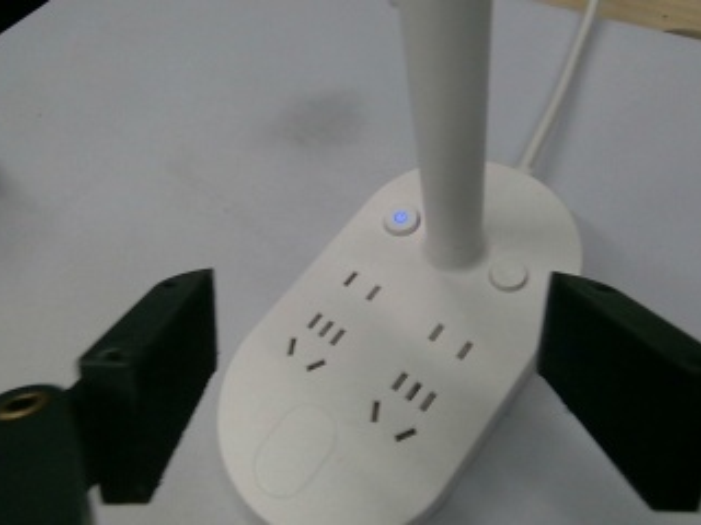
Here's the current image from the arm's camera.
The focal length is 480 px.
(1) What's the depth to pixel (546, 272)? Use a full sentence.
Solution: From where the picture was taken, pixel (546, 272) is about 190 millimeters away.
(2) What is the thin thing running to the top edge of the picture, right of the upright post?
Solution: A white cable
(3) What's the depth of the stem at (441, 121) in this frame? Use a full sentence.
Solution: Seen from the camera, the stem at (441, 121) lies at a depth of 132 millimeters.
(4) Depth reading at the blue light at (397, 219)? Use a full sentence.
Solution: The depth at the blue light at (397, 219) is 215 millimeters.
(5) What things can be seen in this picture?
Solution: A white power strip with an upright post and a cable, on a pale surface, with two black gripper fingers in front.
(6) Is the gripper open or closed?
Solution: The gripper is open, with a wide gap between its two black fingers.
